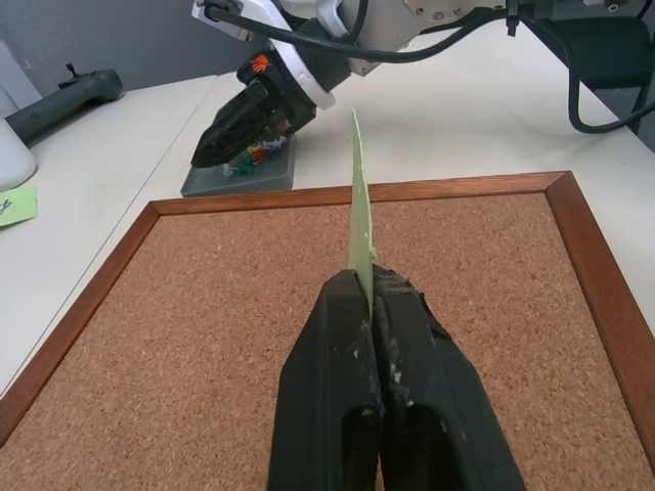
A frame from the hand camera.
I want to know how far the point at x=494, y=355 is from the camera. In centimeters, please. ~16.6 centimeters
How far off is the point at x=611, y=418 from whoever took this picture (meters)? ~0.140 meters
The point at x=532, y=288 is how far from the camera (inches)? ~7.3 inches
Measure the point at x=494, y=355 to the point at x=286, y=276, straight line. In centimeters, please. ~11.2 centimeters
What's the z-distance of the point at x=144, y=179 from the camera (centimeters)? ~37.9 centimeters
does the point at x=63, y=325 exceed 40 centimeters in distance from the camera nope
